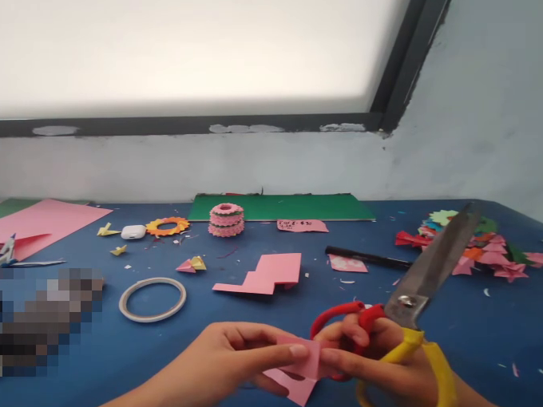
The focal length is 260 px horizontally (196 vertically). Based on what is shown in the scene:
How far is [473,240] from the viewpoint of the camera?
0.44 m

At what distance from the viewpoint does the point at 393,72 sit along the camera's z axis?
578 mm

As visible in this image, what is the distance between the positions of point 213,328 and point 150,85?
1.888 feet

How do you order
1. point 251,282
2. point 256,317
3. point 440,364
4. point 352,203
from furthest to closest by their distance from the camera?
point 352,203 → point 251,282 → point 256,317 → point 440,364

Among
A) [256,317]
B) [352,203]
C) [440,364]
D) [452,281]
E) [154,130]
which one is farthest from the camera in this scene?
[352,203]

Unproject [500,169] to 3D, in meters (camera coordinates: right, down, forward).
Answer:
(0.519, -0.093, 0.707)

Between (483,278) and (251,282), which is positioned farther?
(483,278)

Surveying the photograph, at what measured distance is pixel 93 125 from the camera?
20.98 inches

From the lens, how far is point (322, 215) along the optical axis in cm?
58.0

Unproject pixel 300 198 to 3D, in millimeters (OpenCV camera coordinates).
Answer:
(68, -14, 665)

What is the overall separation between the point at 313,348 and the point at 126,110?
2.019 ft

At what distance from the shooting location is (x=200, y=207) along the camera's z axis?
0.59 meters

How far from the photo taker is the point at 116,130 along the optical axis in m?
0.54

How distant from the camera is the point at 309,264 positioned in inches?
16.53

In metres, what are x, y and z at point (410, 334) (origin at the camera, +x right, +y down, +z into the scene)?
(0.092, 0.115, 0.170)

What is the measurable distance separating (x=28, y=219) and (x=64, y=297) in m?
0.34

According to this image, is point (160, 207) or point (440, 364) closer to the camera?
point (440, 364)

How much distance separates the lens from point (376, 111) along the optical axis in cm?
62.2

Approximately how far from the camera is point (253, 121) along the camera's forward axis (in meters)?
0.58

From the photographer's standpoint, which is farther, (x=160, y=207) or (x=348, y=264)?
(x=160, y=207)

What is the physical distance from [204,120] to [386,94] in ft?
1.18

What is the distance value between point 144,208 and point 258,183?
28.7 centimetres

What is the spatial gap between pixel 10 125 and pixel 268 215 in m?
0.60
